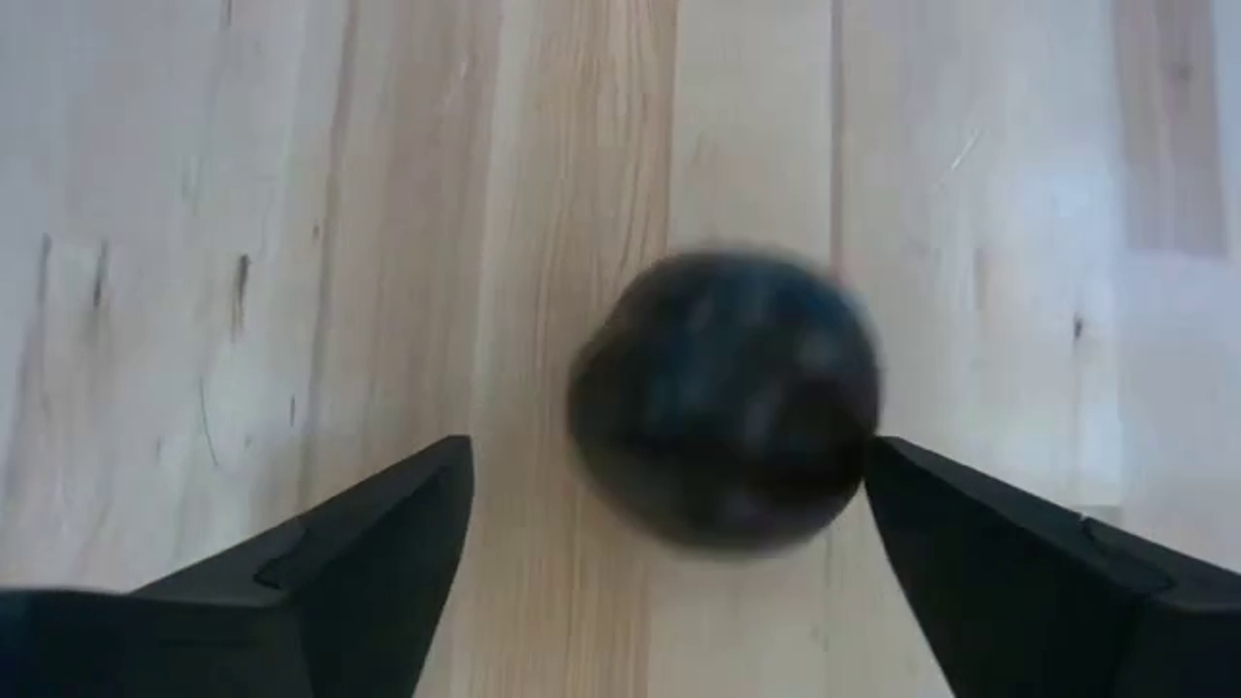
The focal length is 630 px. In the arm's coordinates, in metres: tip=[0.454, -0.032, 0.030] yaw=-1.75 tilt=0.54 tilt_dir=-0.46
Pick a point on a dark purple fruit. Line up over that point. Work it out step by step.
Dark purple fruit: pixel (728, 398)
Going straight down, the gripper lands at: (683, 464)
Gap right in the image ~ 0.005 m
Gap up in the image ~ 0.010 m
Image right, in the arm's axes = (cos(yaw), sin(yaw)) = (cos(-1.75), sin(-1.75)) = (-0.178, -0.984)
Image up, in the arm's axes = (-sin(yaw), cos(yaw)) = (0.984, -0.178)
Move = gap right * image right + gap up * image up = 0.005 * (-0.178, -0.984) + 0.010 * (0.984, -0.178) = (0.009, -0.007) m
Target = tip + move = (0.454, -0.032) + (0.009, -0.007) = (0.463, -0.039) m
Distance to move = sqrt(0.009**2 + (-0.007)**2) = 0.011 m
Lined up to begin with (within 0.02 m)? 0.011 < 0.02, so yes
